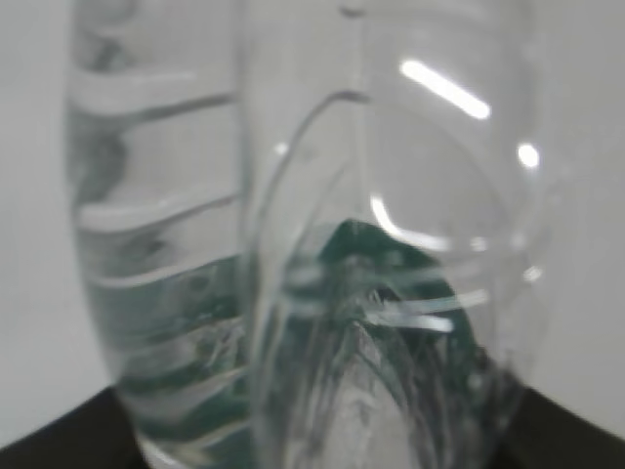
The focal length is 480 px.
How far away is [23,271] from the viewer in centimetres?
32.2

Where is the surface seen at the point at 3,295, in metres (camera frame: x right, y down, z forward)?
(-0.207, 0.053, 0.321)

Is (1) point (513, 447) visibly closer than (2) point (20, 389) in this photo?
Yes

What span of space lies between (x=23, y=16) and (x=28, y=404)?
26.0 centimetres

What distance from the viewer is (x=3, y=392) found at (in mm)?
314

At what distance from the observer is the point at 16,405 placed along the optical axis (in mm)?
315

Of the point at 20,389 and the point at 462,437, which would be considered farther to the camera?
the point at 20,389

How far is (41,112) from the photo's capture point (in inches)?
13.10

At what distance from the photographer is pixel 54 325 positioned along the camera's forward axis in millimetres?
322

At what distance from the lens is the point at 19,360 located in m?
0.317

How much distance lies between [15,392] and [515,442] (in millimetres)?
346

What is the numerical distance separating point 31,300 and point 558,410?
0.336 metres

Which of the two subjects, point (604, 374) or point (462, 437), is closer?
point (462, 437)

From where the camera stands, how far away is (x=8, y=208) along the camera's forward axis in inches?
12.74

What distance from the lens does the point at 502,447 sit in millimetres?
63

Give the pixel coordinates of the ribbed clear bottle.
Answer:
[304, 245]

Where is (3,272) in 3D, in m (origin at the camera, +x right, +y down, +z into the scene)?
(-0.207, 0.037, 0.322)

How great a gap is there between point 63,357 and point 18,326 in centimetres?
3.6
